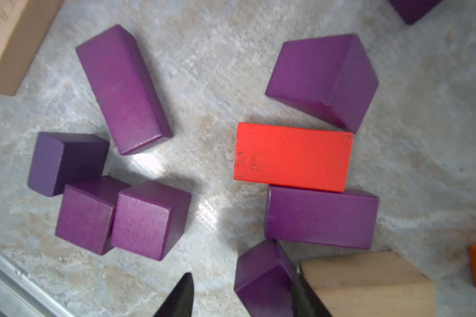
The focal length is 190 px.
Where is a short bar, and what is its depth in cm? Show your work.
Position in the image: (320, 217)
Edge pixels: (266, 208), (375, 222)
Size in pixels = √((375 − 266)² + (222 − 208)²) = 110 px
True size ≈ 5.9 cm
Depth = focal length × true size / size in pixels = 190 × 5.9 / 110 = 10.2 cm
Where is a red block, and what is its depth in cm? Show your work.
Position in the image: (293, 157)
Edge pixels: (235, 152), (349, 162)
Size in pixels = √((349 − 235)² + (162 − 152)²) = 114 px
True size ≈ 6.0 cm
Depth = focal length × true size / size in pixels = 190 × 6.0 / 114 = 10.0 cm
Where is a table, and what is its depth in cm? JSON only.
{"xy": [222, 74], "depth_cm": 11.3}
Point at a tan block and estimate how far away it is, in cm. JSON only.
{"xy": [368, 293], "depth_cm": 9.8}
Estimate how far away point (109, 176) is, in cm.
12.6
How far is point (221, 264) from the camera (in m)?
0.131
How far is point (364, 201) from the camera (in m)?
0.103
